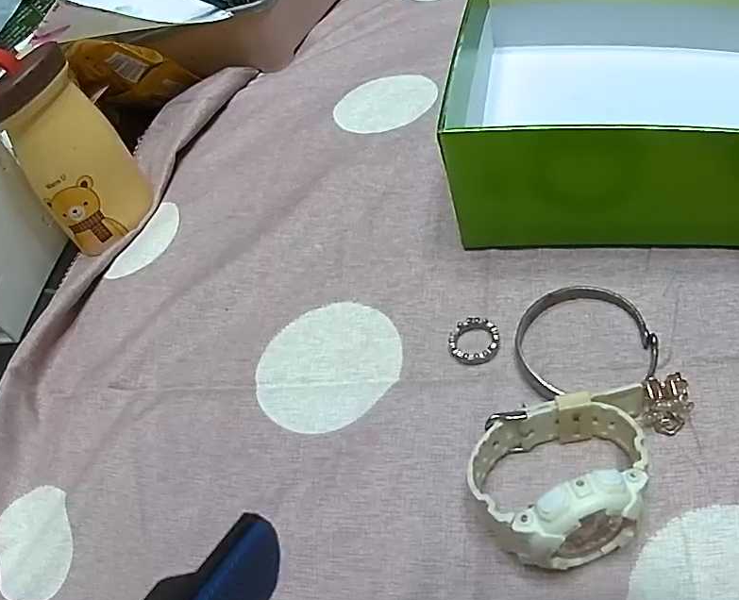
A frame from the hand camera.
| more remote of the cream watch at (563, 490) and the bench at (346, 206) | The bench |
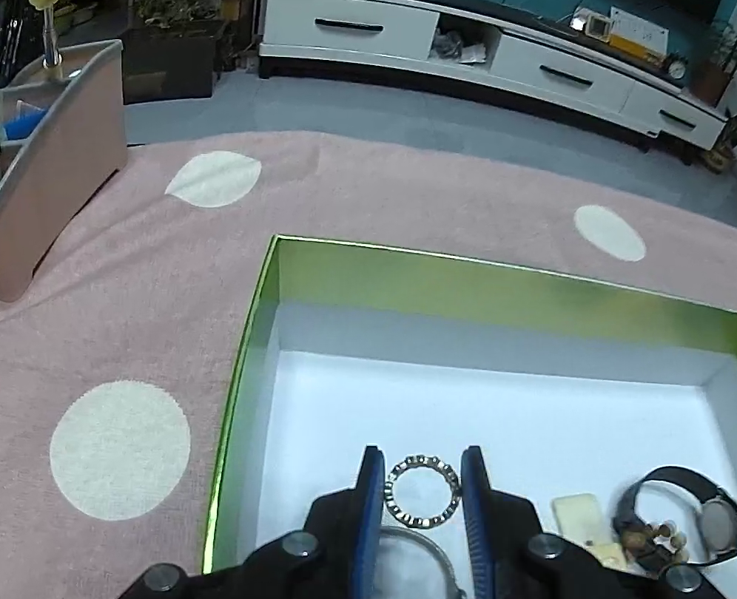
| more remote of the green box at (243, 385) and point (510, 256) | Point (510, 256) |
